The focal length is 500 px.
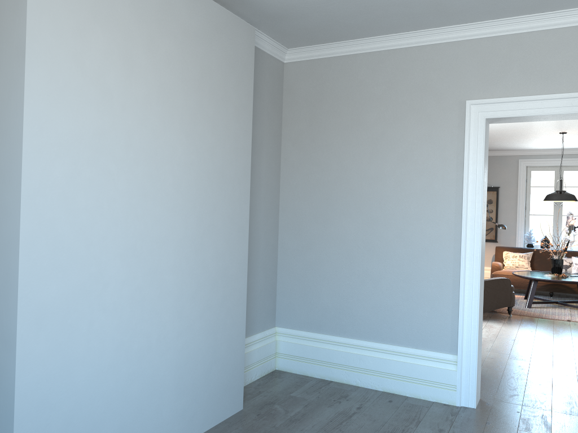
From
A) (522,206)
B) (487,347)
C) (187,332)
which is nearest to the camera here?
(187,332)

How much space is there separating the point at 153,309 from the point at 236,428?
3.42 ft

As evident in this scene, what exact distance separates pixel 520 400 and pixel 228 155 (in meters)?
2.82

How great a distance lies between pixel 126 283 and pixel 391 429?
191cm

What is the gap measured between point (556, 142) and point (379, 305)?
662 cm

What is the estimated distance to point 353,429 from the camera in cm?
315

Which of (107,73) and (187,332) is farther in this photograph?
(187,332)

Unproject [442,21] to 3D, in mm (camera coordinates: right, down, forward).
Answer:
(1087, -1355, 3537)

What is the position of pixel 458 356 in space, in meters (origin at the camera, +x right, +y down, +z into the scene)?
(1.22, 1.03, 3.60)

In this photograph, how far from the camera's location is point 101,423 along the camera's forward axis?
234 cm

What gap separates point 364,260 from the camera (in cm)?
398

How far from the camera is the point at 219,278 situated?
3.13 meters

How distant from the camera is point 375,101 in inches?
156

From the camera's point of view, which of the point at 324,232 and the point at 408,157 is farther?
the point at 324,232

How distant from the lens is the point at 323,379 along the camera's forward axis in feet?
13.4

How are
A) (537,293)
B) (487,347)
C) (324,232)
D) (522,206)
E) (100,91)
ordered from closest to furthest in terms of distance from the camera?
(100,91) < (324,232) < (487,347) < (537,293) < (522,206)

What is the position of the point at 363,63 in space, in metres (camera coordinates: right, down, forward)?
(0.60, -1.20, 4.00)

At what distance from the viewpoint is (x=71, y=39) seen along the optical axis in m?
2.14

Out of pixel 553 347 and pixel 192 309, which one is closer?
pixel 192 309

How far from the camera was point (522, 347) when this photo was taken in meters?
5.33

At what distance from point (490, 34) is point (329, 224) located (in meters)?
1.83

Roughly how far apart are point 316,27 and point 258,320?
2341mm

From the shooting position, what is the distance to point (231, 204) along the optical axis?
3.22 m
